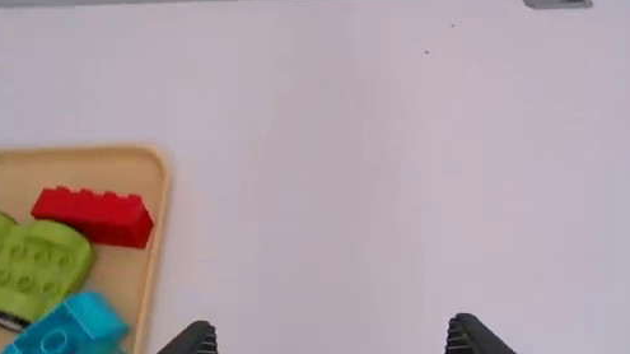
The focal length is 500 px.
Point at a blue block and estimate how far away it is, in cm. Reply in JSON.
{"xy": [63, 339], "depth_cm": 26.0}
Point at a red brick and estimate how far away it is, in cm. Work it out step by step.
Location: (93, 214)
Opposite edges: (32, 209), (153, 223)
Apparent span = √((153 − 32)² + (223 − 209)²) = 122 px
Real span ≈ 7.0 cm
Distance from the camera = focal length × real span / apparent span = 500 × 7.0 / 122 = 28.7 cm
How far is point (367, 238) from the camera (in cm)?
32.4
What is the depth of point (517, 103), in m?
0.398
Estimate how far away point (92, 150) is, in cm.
35.5
